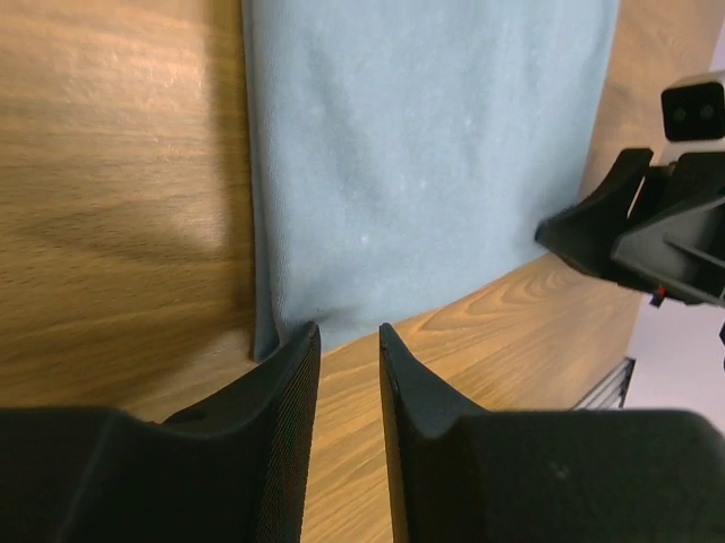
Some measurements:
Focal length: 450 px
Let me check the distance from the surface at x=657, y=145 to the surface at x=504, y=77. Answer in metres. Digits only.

0.395

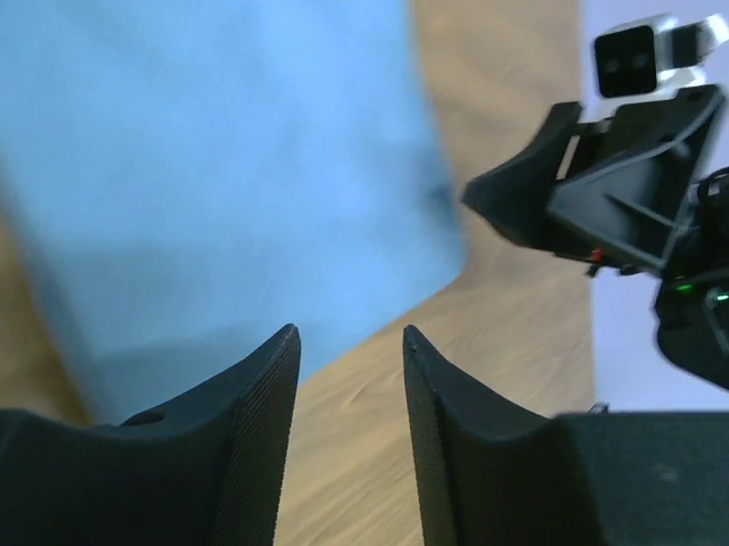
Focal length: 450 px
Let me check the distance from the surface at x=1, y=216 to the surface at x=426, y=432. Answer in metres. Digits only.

0.160

